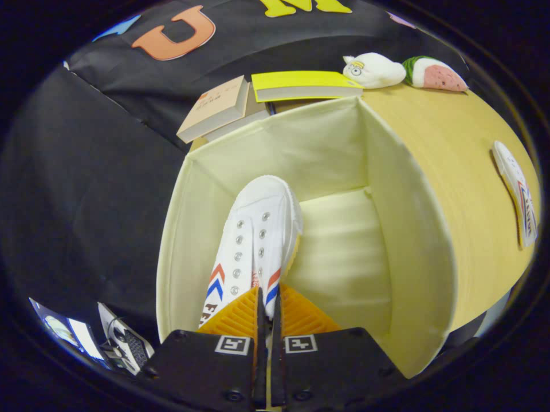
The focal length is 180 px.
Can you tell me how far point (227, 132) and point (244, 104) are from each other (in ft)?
0.280

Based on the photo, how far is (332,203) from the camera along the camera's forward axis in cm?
26.6

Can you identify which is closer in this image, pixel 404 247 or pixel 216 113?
pixel 404 247

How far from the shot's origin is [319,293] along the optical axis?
0.214m

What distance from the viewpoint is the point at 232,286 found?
13.3 centimetres

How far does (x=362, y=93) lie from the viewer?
33.7cm

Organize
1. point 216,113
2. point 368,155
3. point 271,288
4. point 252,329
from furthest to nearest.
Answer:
point 216,113
point 368,155
point 271,288
point 252,329

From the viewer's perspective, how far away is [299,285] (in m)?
0.231

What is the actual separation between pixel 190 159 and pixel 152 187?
2.226 ft

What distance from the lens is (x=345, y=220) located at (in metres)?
0.248

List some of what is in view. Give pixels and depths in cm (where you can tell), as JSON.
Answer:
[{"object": "watermelon-slice plush", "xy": [436, 74]}, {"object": "wooden table", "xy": [458, 148]}, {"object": "white canvas shoe", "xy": [258, 229], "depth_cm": 15.5}, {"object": "yellow book", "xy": [302, 84], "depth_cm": 32.8}, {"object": "white plush toy", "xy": [374, 70]}, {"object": "open cream fabric storage box", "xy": [413, 240], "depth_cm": 11.0}]

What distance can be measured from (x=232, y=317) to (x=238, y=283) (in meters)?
0.045

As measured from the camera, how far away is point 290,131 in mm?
165

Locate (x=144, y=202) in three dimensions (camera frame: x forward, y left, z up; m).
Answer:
(0.657, 0.569, 0.020)

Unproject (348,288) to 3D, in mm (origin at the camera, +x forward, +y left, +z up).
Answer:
(201, -95, -120)

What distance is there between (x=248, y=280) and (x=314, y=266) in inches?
5.14

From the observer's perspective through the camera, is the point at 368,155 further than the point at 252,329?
Yes

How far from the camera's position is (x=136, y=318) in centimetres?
48.7
